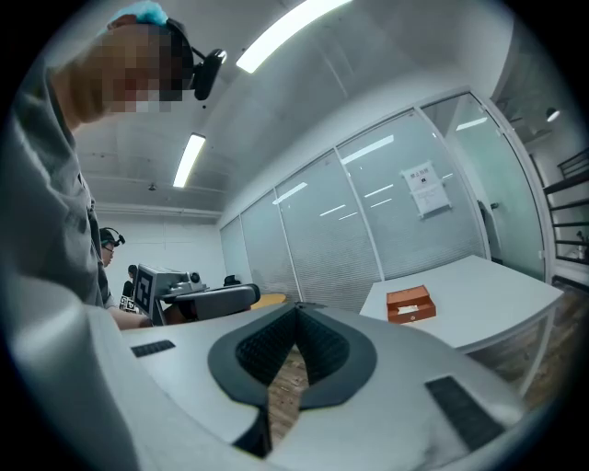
**The point at (280, 291) is how far from the camera?**
2.13 m

**Say the depth of the point at (289, 179).**
2.02 m

**Is the point at (295, 224) more distant from the camera than 0.87 m? Write 1 for yes and 0 for no.**
1

**How far does the camera sit from the point at (172, 238)?**
2.72 m

**Determine whether the point at (219, 245) is located at a distance greater than 2 m from the camera. Write 1 for yes and 0 for no.**
1

